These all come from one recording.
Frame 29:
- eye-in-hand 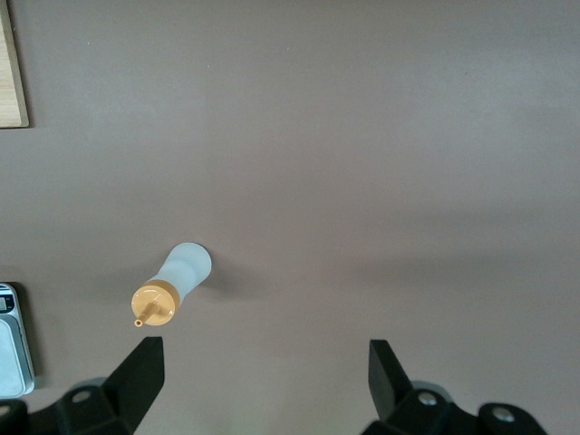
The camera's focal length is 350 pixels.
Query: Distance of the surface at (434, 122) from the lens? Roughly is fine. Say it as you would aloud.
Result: fifty-two centimetres
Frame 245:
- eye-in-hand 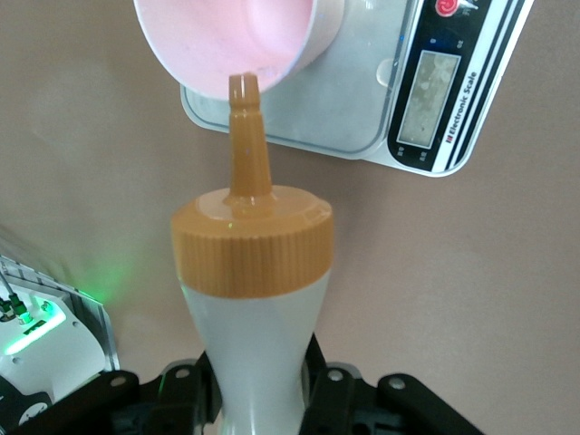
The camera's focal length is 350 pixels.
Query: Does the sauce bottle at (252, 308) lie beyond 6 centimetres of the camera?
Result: yes
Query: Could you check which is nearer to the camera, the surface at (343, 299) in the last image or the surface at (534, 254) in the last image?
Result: the surface at (534, 254) in the last image
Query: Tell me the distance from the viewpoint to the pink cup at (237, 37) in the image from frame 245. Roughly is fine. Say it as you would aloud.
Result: eighteen centimetres
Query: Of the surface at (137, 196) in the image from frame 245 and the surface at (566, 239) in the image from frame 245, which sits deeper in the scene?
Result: the surface at (137, 196) in the image from frame 245
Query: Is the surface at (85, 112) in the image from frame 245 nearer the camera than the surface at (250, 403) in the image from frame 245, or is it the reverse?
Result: the surface at (250, 403) in the image from frame 245
